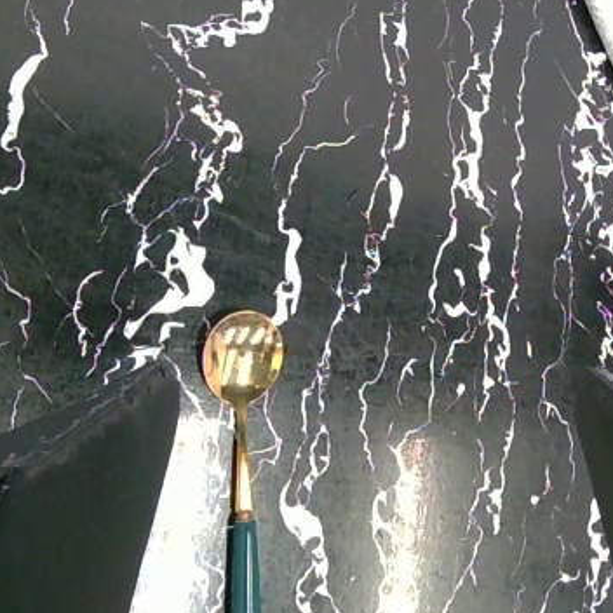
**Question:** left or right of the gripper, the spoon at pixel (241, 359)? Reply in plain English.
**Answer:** The spoon at pixel (241, 359) is positioned to the gripper's left.

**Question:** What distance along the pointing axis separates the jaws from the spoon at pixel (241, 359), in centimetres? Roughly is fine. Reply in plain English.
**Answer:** To be level with the spoon at pixel (241, 359), the gripper must still advance 10 centimetres.

